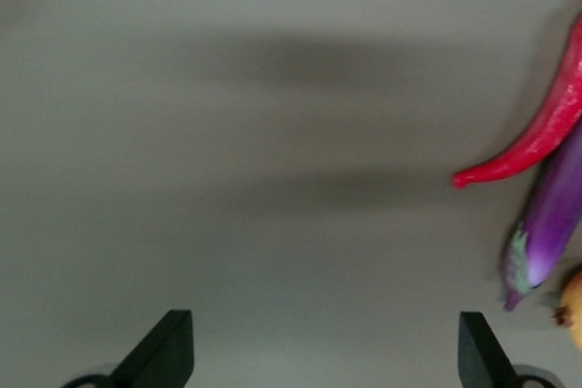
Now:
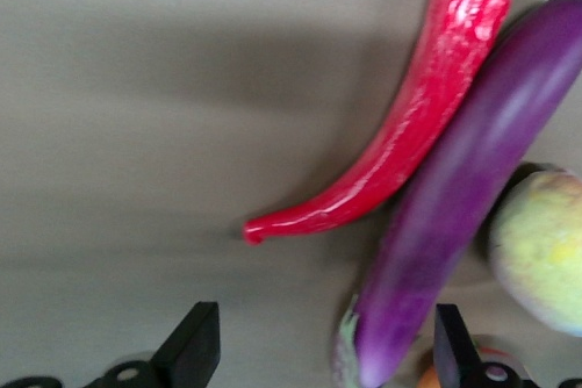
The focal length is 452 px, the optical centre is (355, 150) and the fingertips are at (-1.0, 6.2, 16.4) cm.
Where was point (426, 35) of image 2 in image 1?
[573, 52]
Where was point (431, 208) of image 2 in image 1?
[578, 159]
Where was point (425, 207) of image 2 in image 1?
[574, 158]
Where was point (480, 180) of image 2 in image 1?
out of view
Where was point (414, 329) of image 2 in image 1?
[565, 240]
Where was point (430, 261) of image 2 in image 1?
[577, 193]
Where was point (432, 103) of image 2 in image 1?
[579, 94]
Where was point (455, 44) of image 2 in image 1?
out of view
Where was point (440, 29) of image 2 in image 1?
out of view
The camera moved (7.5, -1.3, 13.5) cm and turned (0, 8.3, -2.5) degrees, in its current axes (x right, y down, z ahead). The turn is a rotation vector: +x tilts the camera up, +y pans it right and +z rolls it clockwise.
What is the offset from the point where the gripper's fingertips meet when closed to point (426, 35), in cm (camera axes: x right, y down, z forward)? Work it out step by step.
Match in image 1: (573, 52)
Lens distortion: small
Without the rotation = (573, 52) rotated by (0, -8.3, 2.5) degrees = (501, 65)
Disparity in x = 501 - 426 = 75 px
Pixels from centre = 501 - 355 = 146 px
Depth = (focal length * move right - pixels from centre * move ahead) / disparity = (452 * 7.5 - 146 * 13.5) / 75 = (3390 - 1971) / 75 = 1419 / 75 = 18.9 cm
Right of the camera = (x - centre x) * depth / focal length = (426 - 355) * 18.9 / 452 = 3.0 cm
Down from the camera = (y - centre y) * depth / focal length = (35 - 150) * 18.9 / 452 = -4.8 cm
Offset = (right, down, depth) - fingertips = (3.0, -4.8, 18.9) - (-1.0, 6.2, 16.4) = (4.0, -11.0, 2.5) cm
Between the fingers? no
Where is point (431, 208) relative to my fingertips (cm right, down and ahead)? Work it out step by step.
Match in image 1: (578, 159)
Lens distortion: small
Without the rotation = (578, 159) rotated by (0, -8.3, 2.5) degrees = (501, 166)
Disparity in x = 501 - 431 = 70 px
Pixels from centre = 501 - 355 = 146 px
Depth = (focal length * move right - pixels from centre * move ahead) / disparity = (452 * 7.5 - 146 * 13.5) / 70 = (3390 - 1971) / 70 = 1419 / 70 = 20.3 cm
Right of the camera = (x - centre x) * depth / focal length = (431 - 355) * 20.3 / 452 = 3.4 cm
Down from the camera = (y - centre y) * depth / focal length = (208 - 150) * 20.3 / 452 = 2.6 cm
Offset = (right, down, depth) - fingertips = (3.4, 2.6, 20.3) - (-1.0, 6.2, 16.4) = (4.4, -3.6, 3.9) cm
Between the fingers? no
